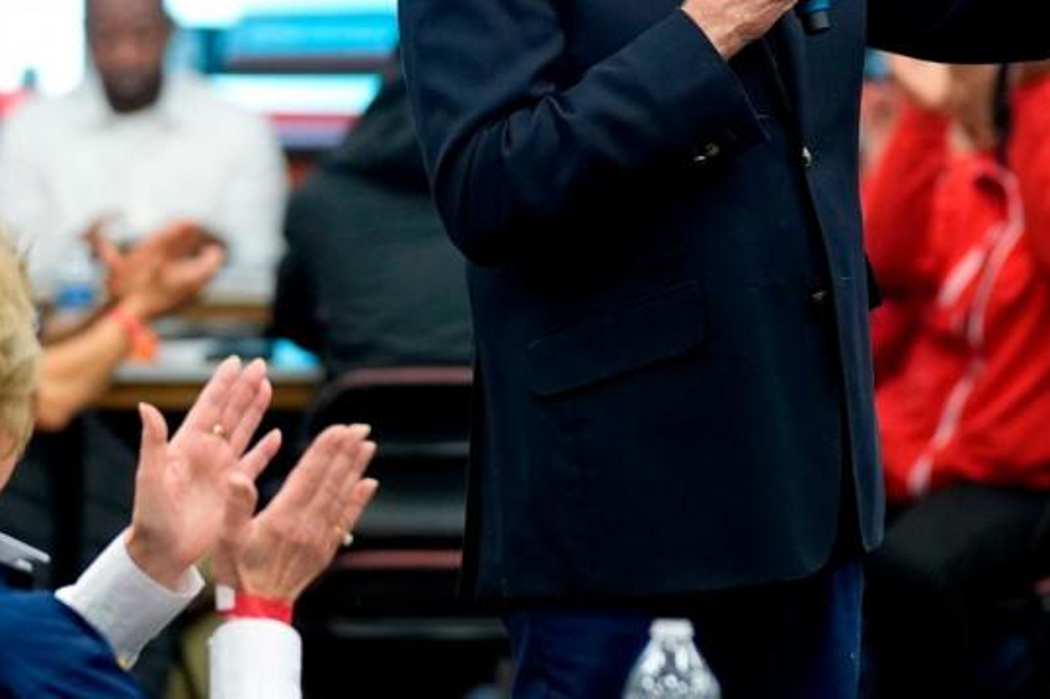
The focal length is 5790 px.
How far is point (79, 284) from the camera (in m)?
10.051
